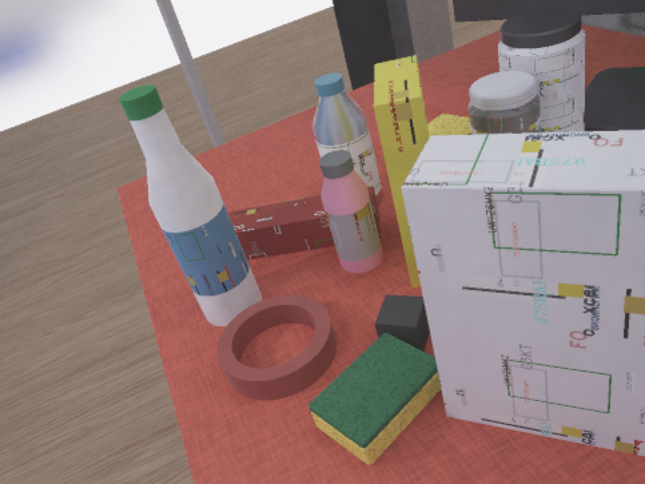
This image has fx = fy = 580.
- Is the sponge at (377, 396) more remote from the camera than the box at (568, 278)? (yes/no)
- Yes
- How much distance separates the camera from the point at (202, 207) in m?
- 0.499 m
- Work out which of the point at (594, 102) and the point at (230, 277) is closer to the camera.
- The point at (230, 277)
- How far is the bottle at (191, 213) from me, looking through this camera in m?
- 0.495 m
